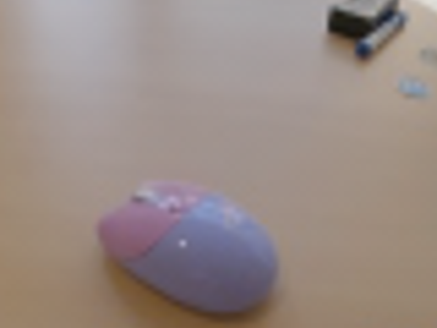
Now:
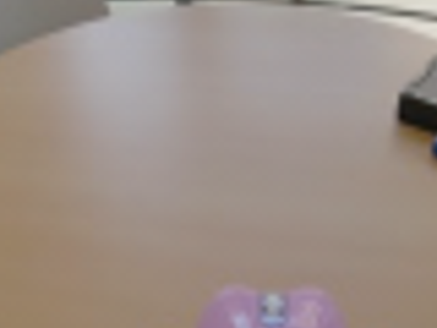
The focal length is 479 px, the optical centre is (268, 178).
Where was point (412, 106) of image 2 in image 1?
[340, 18]
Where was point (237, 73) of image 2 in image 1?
out of view
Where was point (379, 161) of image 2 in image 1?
[309, 58]
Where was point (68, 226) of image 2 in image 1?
[44, 97]
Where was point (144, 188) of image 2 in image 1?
[109, 71]
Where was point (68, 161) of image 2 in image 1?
[43, 54]
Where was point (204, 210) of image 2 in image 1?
[160, 84]
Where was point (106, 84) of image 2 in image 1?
[75, 1]
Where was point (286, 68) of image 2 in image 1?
out of view
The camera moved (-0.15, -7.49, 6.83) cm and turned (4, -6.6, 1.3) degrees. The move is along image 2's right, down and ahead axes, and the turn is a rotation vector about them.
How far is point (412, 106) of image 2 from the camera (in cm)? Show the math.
In image 1: (340, 18)
Lens distortion: too large to triangulate
Depth by eye: about 43.5 cm
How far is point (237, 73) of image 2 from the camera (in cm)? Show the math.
In image 1: out of view, so can't triangulate
Depth by eye: about 53.7 cm
